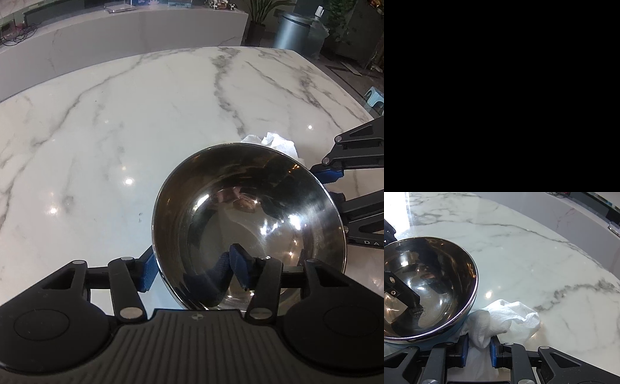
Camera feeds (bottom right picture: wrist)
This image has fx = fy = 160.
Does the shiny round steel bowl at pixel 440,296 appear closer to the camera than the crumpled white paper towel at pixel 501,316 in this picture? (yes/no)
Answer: No.
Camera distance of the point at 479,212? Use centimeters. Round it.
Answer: 41 centimeters.
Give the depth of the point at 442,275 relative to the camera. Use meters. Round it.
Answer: 0.17 meters.
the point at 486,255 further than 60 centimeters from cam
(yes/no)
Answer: No.
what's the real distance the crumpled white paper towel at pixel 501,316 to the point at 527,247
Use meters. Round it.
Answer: 0.23 meters.
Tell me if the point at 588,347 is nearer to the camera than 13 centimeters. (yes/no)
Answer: No.
